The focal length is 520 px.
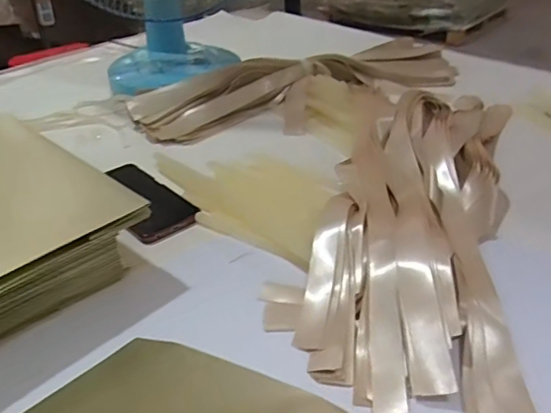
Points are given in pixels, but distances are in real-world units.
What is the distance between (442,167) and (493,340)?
9.03 inches

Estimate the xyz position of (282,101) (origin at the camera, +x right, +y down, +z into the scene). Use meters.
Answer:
(0.012, -0.172, 0.854)

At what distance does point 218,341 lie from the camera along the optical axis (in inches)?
17.27

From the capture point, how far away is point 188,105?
788 millimetres

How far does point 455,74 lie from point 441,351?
2.284 feet

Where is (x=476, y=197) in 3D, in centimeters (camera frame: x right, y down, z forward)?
(21.7, -1.0, 56.3)

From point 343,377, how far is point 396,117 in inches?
16.15

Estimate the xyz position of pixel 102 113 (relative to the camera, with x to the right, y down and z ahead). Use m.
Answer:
(-0.286, -0.153, 0.863)

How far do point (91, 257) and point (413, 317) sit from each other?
277 millimetres

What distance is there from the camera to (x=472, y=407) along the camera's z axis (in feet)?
1.198

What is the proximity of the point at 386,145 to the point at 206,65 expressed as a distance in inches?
16.05

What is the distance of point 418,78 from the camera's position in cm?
95.3

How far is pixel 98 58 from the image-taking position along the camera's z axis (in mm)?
1067

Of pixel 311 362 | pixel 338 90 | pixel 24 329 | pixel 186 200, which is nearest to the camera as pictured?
pixel 311 362

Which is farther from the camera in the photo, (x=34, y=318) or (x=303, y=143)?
(x=303, y=143)

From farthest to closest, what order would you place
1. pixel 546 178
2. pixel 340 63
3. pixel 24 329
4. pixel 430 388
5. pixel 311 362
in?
1. pixel 340 63
2. pixel 546 178
3. pixel 24 329
4. pixel 311 362
5. pixel 430 388

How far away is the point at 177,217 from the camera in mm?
587

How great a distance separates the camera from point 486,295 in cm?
44.4

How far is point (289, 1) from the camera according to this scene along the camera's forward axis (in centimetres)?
185.3

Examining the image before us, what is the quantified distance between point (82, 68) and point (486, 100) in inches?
29.56

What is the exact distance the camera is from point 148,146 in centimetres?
75.0

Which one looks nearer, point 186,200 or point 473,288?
point 473,288

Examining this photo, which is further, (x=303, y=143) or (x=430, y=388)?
(x=303, y=143)
